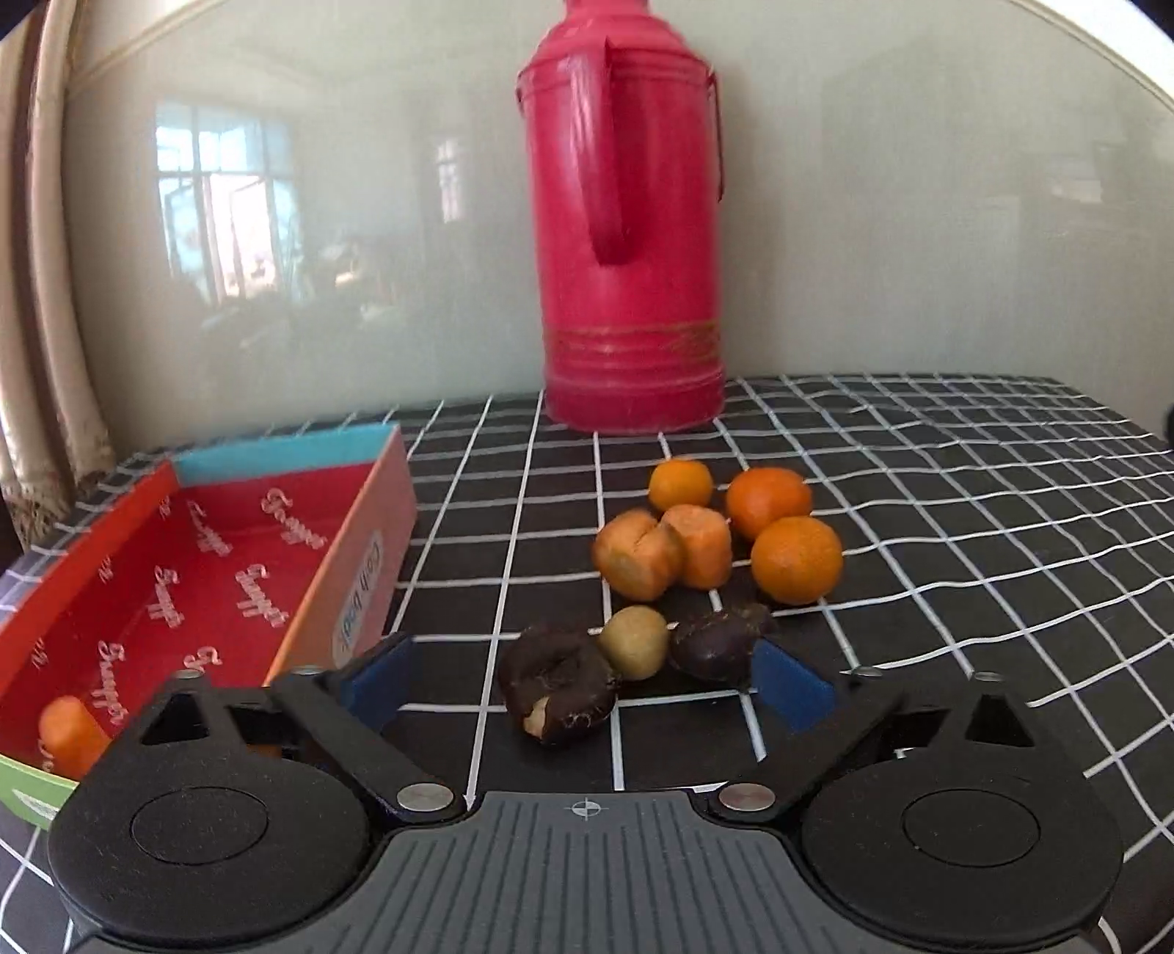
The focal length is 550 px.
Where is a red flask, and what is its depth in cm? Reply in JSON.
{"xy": [621, 111], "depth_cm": 27.7}
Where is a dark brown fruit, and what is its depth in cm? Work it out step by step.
Position in the image: (556, 680)
Edges: (511, 714), (599, 649)
Span in pixels = √((599 - 511)² + (714 - 649)²) = 109 px
True span ≈ 3.5 cm
Distance from the camera = focal length × true span / span in pixels = 550 × 3.5 / 109 = 17.7 cm
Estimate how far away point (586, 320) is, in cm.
36.3
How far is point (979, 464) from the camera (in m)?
0.31
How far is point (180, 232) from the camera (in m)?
0.42
